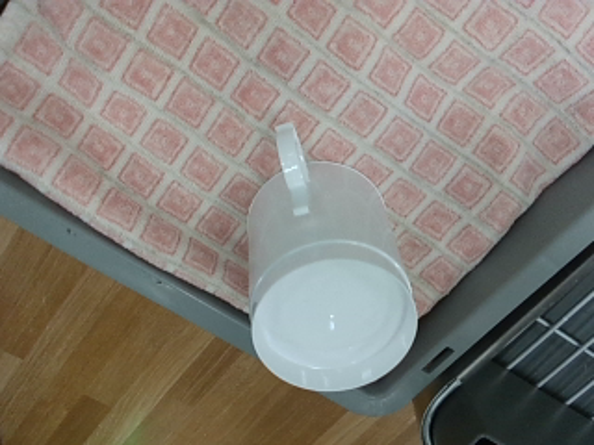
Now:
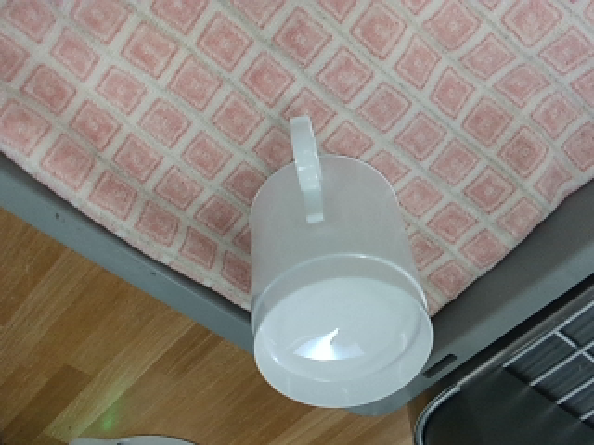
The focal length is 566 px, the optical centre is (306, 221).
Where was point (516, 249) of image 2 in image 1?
[501, 242]
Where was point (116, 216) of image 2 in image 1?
[122, 227]
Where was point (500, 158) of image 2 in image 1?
[475, 156]
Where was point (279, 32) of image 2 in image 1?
[262, 51]
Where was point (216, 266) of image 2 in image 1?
[217, 272]
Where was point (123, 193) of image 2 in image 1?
[128, 207]
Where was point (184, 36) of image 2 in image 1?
[178, 60]
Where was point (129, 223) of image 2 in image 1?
[134, 234]
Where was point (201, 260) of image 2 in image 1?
[203, 267]
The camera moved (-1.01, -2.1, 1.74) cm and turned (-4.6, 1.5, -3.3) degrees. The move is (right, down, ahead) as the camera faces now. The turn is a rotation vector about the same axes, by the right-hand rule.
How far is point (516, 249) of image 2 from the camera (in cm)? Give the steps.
Match in image 1: (501, 242)
Lens distortion: small
Corrected for the turn = (501, 242) rotated by (4.6, -1.5, 3.3) degrees = (484, 207)
Shift in y = 207 - 249 = -42 px
Pixels from centre = 207 - 221 = -14 px
Depth = (focal length · move down - pixels from centre · move ahead) / shift = (566 · (-2.1) - (-14) · 1.74) / (-42) = (-1188.6 - (-24.36)) / (-42) = -1164.24 / (-42) = 27.7 cm
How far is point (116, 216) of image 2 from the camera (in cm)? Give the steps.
Match in image 1: (122, 227)
Lens distortion: small
Corrected for the turn = (122, 227) rotated by (4.6, -1.5, 3.3) degrees = (106, 170)
Shift in y = 170 - 216 = -46 px
Pixels from centre = 170 - 221 = -51 px
Depth = (focal length · move down - pixels from centre · move ahead) / shift = (566 · (-2.1) - (-51) · 1.74) / (-46) = (-1188.6 - (-88.74)) / (-46) = -1099.86 / (-46) = 23.9 cm
